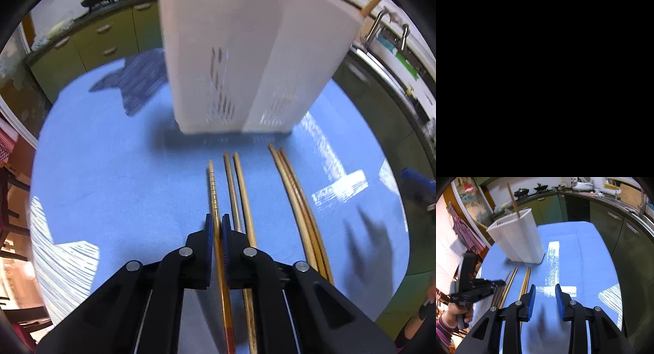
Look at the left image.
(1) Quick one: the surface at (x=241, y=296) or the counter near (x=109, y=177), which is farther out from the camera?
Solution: Probably the counter near (x=109, y=177).
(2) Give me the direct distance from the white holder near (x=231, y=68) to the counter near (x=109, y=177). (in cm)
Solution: I get 14.7 cm.
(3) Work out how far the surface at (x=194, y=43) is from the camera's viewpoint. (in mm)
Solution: I'd say 75 mm.
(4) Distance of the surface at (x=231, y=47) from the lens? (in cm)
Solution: It's roughly 8.0 cm from the lens.
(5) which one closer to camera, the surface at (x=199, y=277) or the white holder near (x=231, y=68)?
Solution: That's the surface at (x=199, y=277).
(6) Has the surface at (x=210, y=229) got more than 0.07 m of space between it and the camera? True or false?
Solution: true
